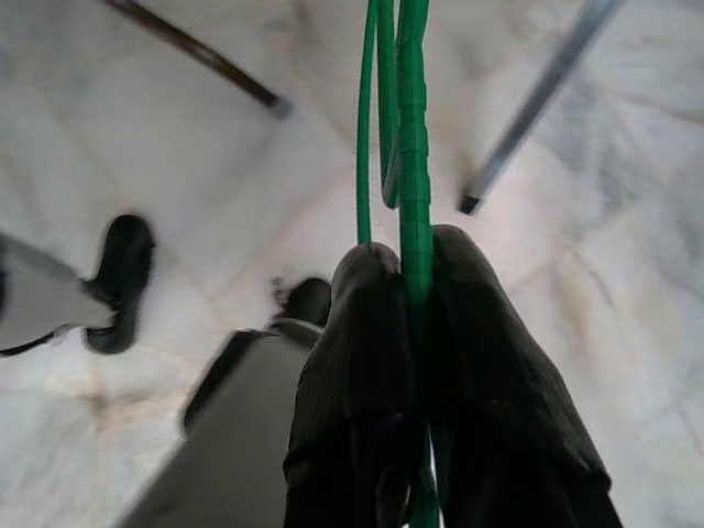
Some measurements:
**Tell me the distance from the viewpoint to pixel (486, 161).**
59.1 centimetres.

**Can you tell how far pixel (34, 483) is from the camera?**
61.4 centimetres.

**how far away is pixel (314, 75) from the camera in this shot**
57.8 centimetres.

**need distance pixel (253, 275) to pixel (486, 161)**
34.7 centimetres.

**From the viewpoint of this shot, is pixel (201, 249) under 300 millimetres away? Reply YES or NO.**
NO.

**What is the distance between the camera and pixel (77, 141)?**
58.2 centimetres.

